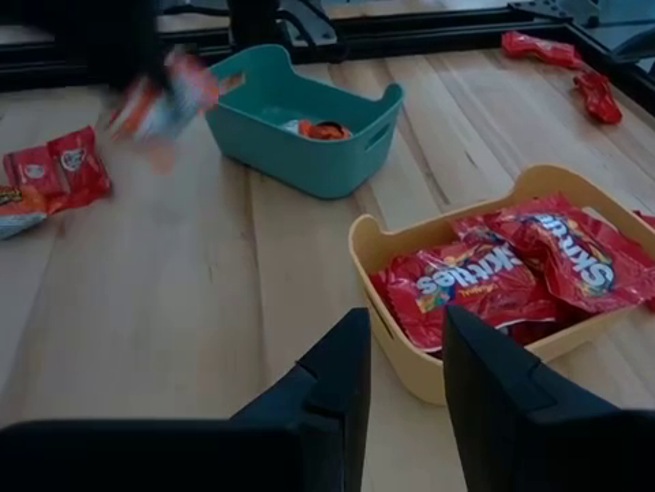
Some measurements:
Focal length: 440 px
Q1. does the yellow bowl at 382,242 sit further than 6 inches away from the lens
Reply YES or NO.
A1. YES

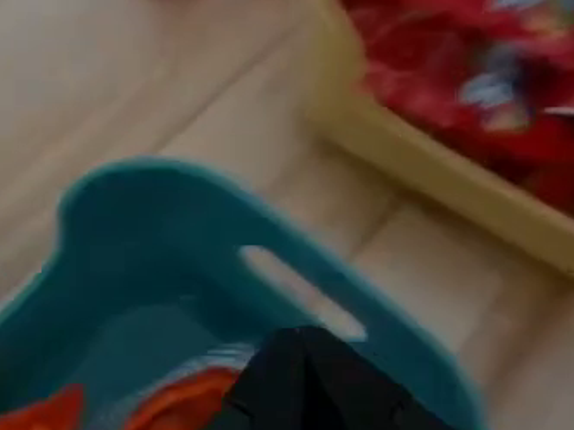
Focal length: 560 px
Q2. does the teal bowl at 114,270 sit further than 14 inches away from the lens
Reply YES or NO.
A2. NO

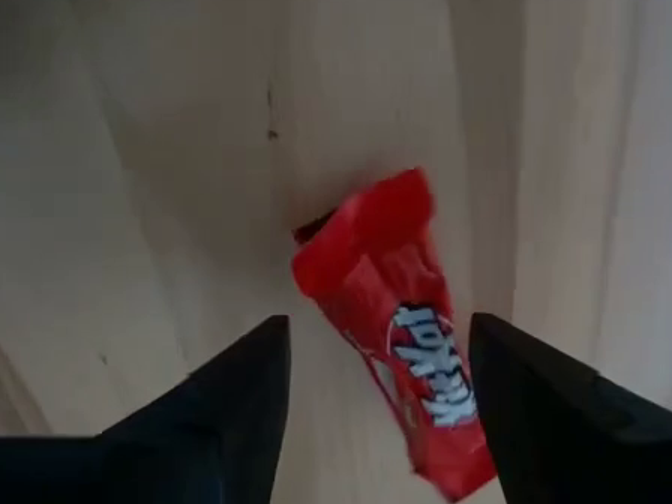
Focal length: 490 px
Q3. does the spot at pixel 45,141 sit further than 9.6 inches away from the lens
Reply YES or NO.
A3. NO

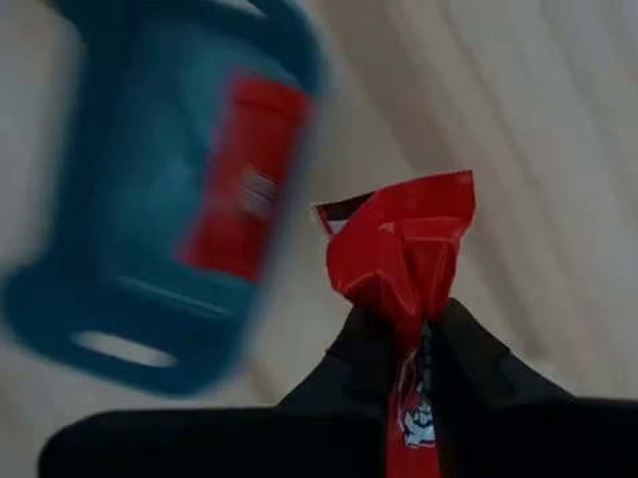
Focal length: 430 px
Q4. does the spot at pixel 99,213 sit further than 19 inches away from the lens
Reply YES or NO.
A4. NO

